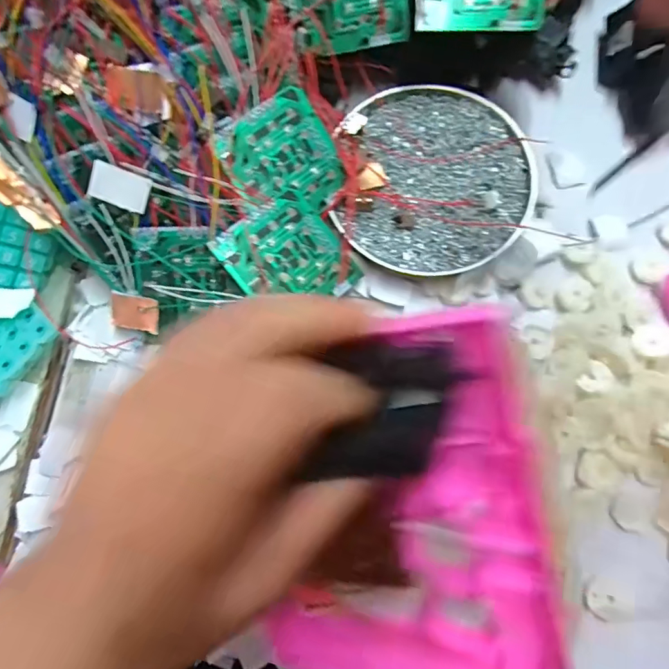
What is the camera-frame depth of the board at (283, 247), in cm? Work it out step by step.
Edges: (208, 247), (340, 247)
Physical span parallel to the image plane: about 8.1 cm
Span in pixels = 340 - 208 = 132 px
Focal length: about 480 px
Depth = focal length * physical span / span in pixels = 480 * 8.1 / 132 = 29.5 cm
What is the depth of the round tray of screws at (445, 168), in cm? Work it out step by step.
Edges: (356, 211), (534, 211)
Physical span parallel to the image plane: about 12.0 cm
Span in pixels = 534 - 356 = 178 px
Depth = focal length * physical span / span in pixels = 480 * 12.0 / 178 = 32.4 cm
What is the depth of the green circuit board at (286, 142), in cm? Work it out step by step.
Edges: (291, 86), (291, 200)
Physical span parallel to the image plane: about 7.1 cm
Span in pixels = 200 - 86 = 114 px
Depth = focal length * physical span / span in pixels = 480 * 7.1 / 114 = 29.9 cm
